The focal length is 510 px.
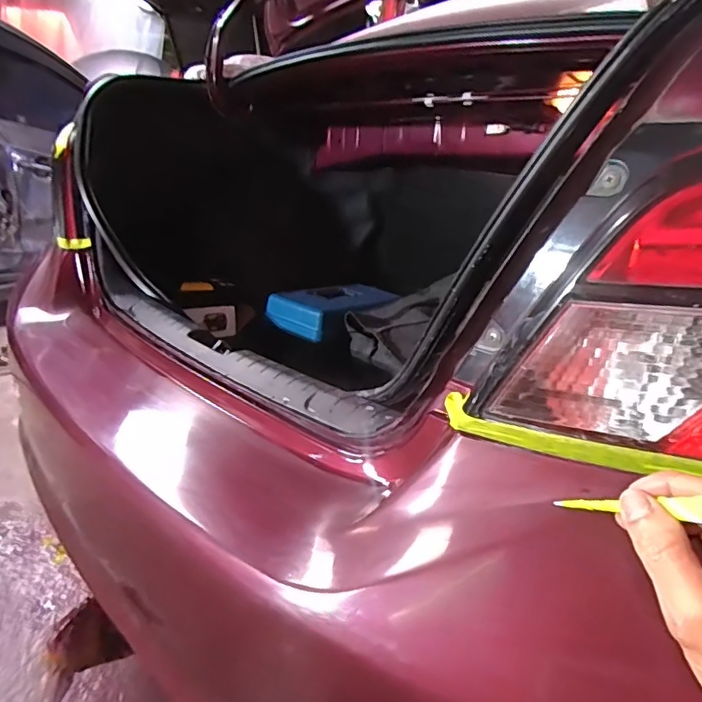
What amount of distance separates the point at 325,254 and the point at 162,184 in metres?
0.594

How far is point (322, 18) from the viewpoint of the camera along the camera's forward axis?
3.893 feet

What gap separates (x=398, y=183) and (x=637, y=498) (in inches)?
50.03

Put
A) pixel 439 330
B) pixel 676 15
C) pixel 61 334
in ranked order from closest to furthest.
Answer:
pixel 676 15 → pixel 439 330 → pixel 61 334

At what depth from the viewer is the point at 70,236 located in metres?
0.944

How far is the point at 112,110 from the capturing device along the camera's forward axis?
95.2 centimetres

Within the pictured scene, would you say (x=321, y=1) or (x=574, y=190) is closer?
(x=574, y=190)

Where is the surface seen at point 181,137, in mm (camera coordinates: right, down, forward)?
(-384, -483, 1142)

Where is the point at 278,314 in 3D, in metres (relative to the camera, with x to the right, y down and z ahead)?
(-0.158, -0.079, 1.099)

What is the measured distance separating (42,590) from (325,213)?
1224mm

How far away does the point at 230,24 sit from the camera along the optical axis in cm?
108.1

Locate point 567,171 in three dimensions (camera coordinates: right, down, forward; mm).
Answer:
(148, -123, 343)

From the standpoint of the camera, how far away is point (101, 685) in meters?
1.010

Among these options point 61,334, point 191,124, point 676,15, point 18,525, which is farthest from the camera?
point 18,525

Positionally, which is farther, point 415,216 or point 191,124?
point 415,216

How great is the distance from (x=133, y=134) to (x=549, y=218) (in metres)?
0.950

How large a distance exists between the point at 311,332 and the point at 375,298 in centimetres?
27.5

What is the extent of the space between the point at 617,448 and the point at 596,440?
1.2 centimetres

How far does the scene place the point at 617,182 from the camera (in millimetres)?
328

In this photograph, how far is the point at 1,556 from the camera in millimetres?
1329

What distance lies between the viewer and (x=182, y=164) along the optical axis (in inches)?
45.98

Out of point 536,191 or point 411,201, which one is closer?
point 536,191

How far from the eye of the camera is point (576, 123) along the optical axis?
1.087 feet
